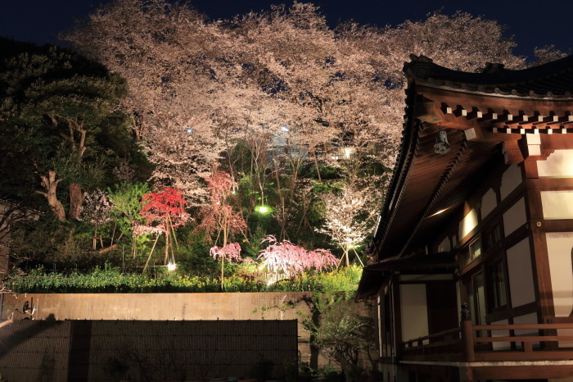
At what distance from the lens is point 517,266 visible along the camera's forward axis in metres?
6.35

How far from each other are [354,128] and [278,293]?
35.4 ft

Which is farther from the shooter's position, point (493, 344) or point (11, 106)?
point (11, 106)

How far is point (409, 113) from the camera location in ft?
18.7

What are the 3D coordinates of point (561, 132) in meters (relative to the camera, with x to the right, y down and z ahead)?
(3.13, -0.67, 5.88)

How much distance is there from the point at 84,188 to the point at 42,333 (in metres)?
10.4

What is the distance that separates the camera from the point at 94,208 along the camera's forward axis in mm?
23500

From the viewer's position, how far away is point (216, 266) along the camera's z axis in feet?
72.8

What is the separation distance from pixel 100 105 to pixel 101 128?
8.68 feet

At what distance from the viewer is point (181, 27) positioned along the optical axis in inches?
1129

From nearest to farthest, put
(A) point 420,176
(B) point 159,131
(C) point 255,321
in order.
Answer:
1. (A) point 420,176
2. (C) point 255,321
3. (B) point 159,131

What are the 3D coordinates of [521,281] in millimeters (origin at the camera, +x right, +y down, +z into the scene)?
(2844, 1093, 6227)

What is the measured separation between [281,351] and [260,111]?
1550 cm

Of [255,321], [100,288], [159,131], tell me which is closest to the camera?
[255,321]

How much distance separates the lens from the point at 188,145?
25.8 metres

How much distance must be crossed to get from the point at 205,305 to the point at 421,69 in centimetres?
1505

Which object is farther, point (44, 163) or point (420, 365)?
point (44, 163)

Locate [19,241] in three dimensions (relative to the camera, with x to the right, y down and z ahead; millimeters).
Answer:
(-10715, 2018, 20656)

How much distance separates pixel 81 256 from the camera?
73.3 feet

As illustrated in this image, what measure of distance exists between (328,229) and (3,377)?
1524 centimetres

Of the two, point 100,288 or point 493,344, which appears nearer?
point 493,344

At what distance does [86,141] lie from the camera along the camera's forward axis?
79.2 ft

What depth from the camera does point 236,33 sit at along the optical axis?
96.6ft
